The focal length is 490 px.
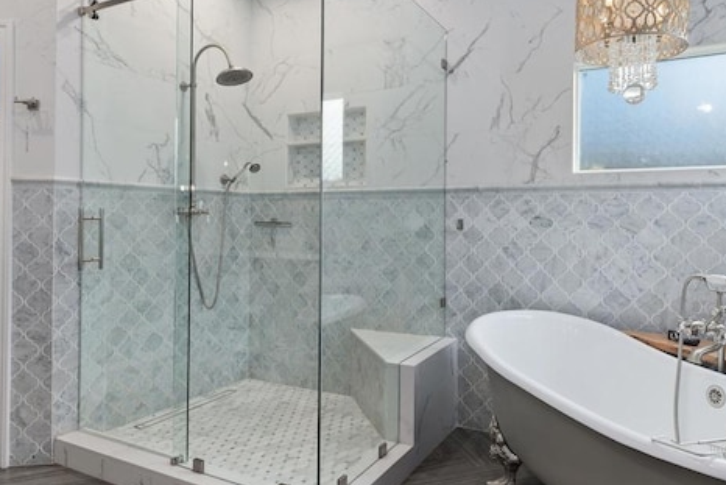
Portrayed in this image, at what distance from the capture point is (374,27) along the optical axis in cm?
224

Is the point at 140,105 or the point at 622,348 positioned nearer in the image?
the point at 622,348

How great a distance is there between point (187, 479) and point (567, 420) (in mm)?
1523

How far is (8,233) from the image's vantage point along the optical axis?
2.49 m

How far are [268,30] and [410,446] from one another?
200 centimetres

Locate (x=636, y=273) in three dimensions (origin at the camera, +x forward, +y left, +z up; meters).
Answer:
(2.41, -1.43, -0.16)

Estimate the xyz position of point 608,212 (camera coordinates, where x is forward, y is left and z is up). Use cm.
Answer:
(247, -132, 16)

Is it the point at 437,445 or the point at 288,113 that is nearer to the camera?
the point at 288,113

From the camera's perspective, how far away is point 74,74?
8.37ft

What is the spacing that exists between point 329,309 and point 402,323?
27.0 inches

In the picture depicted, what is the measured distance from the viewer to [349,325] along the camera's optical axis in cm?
211

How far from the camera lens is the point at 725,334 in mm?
1589

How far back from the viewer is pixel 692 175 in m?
2.27

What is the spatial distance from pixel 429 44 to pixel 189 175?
59.0 inches

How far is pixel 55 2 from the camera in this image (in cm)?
247

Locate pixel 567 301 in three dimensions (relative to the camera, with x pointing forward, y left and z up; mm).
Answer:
(2584, -1133, -325)

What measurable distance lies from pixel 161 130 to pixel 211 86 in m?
0.62

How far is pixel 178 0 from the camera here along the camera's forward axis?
91.8 inches

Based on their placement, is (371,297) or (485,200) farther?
(485,200)

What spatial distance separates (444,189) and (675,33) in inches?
61.7

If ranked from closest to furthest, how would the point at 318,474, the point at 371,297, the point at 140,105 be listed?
the point at 318,474, the point at 371,297, the point at 140,105

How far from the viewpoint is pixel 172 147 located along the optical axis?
2.75 meters

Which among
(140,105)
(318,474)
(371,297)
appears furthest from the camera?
(140,105)
